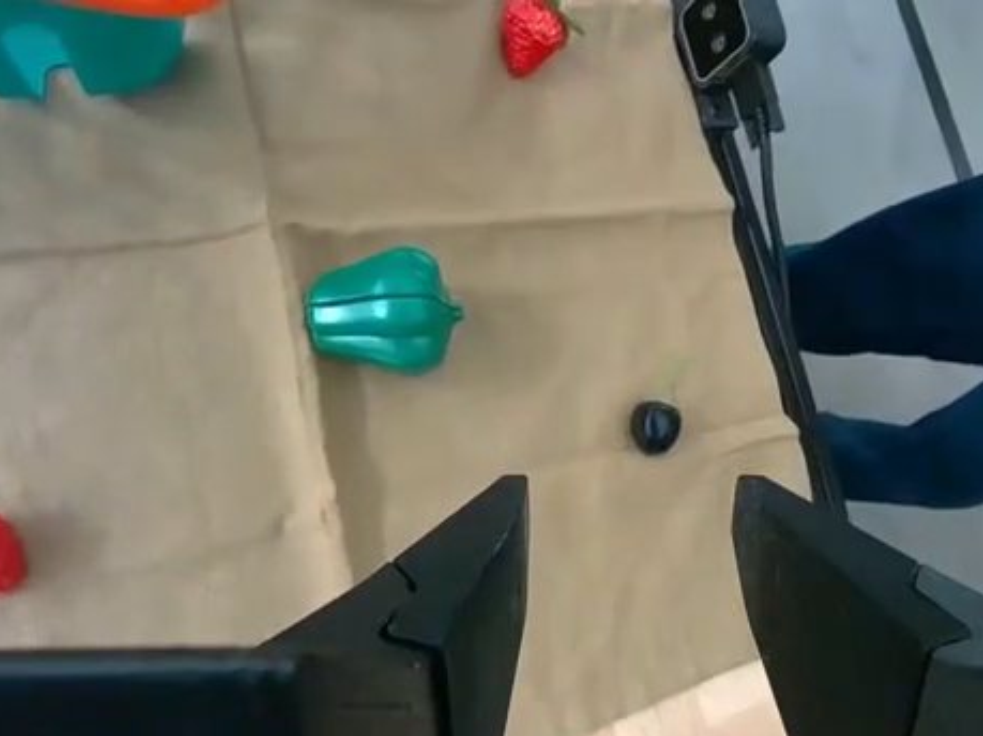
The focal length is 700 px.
[request] What's the green toy pepper at (384, 313)'s width (centimetres)? Return JSON.
[reply] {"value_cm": 5.5}
[request] Camera distance of the green toy pepper at (384, 313) (centimetres)? Return JSON.
[reply] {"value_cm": 26.2}
